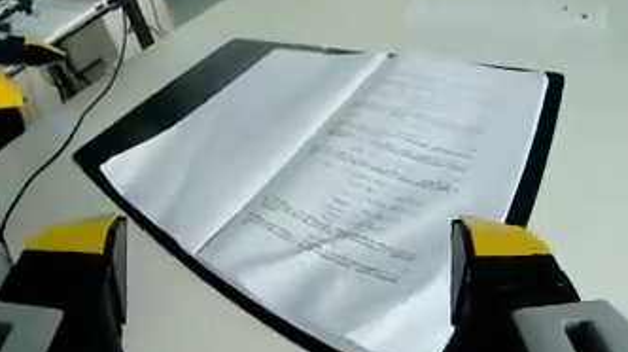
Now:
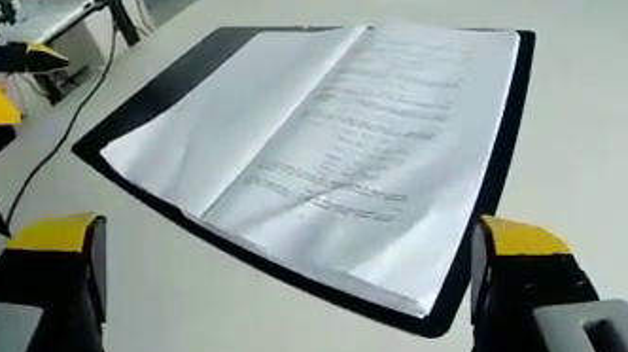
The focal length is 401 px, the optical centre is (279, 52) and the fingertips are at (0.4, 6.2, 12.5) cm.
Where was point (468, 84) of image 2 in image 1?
[491, 130]
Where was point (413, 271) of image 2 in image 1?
[415, 339]
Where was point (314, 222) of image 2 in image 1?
[315, 273]
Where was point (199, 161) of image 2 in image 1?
[200, 190]
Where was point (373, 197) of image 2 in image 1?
[380, 252]
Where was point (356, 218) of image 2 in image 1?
[359, 274]
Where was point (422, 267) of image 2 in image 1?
[425, 335]
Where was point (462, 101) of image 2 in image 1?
[485, 149]
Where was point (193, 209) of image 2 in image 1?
[190, 242]
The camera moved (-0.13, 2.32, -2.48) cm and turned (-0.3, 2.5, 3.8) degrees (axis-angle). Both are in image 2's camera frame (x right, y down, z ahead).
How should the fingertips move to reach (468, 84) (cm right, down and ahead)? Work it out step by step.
Match in image 1: (491, 130)
Lens distortion: too large to triangulate
Depth by eye ≈ 32.4 cm
Right of the camera ≈ 16.6 cm
Down from the camera ≈ 2.8 cm
From the fingertips = (right, down, depth) - fingertips = (16.6, 2.8, 32.4) - (0.4, 6.2, 12.5) = (16.2, -3.4, 19.9) cm
Between the fingers? no
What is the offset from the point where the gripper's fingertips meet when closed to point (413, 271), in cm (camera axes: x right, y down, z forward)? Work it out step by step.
Match in image 1: (415, 339)
Lens distortion: too large to triangulate
Depth by eye ≈ 19.2 cm
Right of the camera ≈ 7.5 cm
Down from the camera ≈ 12.3 cm
From the fingertips = (right, down, depth) - fingertips = (7.5, 12.3, 19.2) - (0.4, 6.2, 12.5) = (7.1, 6.1, 6.7) cm
Between the fingers? no
